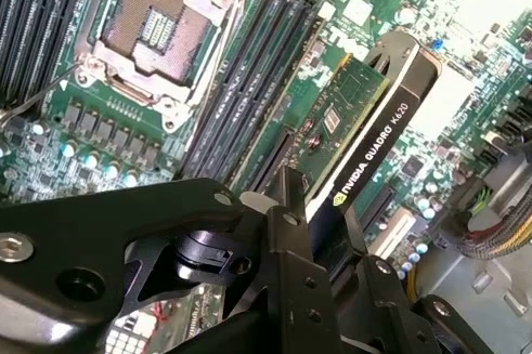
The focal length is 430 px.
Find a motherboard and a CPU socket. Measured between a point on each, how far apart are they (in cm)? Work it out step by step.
Motherboard: at (113, 75), depth ≈ 25.4 cm
CPU socket: at (168, 17), depth ≈ 24.1 cm
Difference across the image ≈ 4.6 cm
Depth difference = 25.4 − 24.1 = 1.3 cm
Total distance = √(difference across the image² + depth difference²) = √(4.6² + 1.3²) = 4.8 cm
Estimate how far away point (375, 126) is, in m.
0.12
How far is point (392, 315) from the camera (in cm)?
9.8
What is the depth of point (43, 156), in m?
0.28
